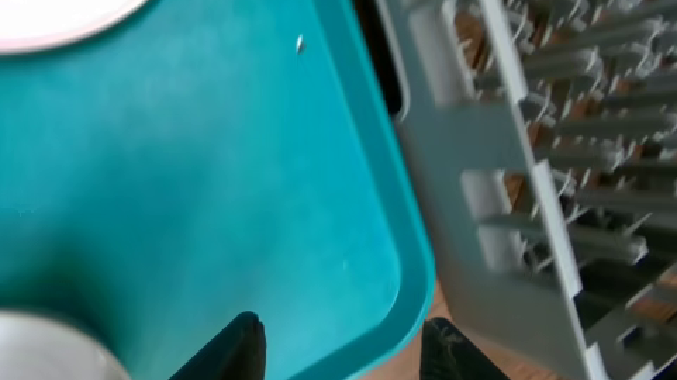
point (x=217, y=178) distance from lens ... 24 centimetres.
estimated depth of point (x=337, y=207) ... 27 centimetres.
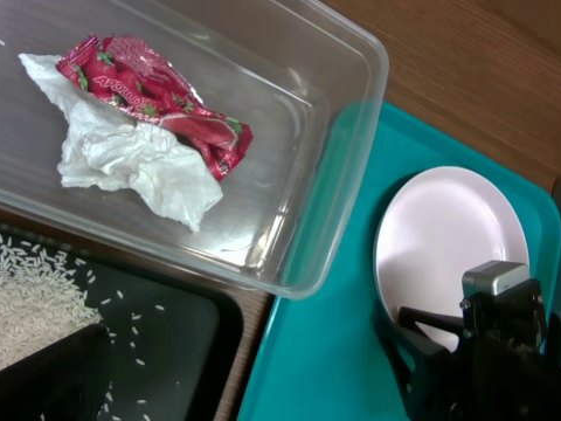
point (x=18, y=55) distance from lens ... 28 centimetres.
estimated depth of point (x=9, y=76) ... 28 centimetres.
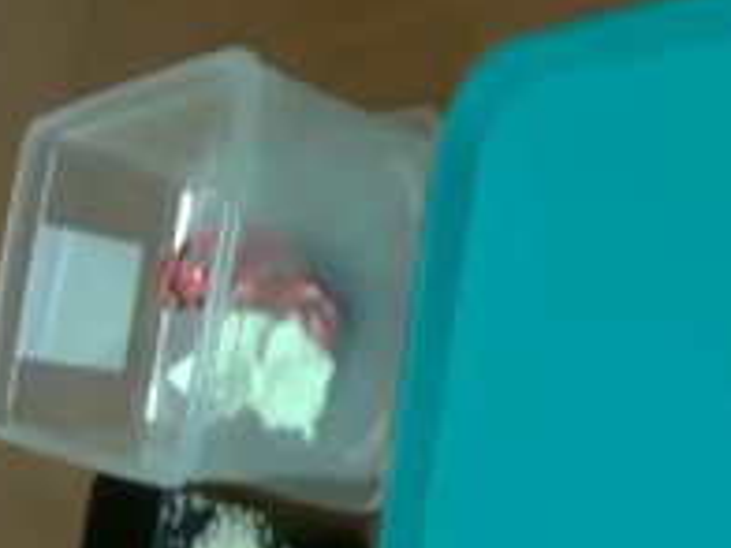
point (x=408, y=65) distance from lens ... 64 centimetres.
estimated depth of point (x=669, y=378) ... 42 centimetres.
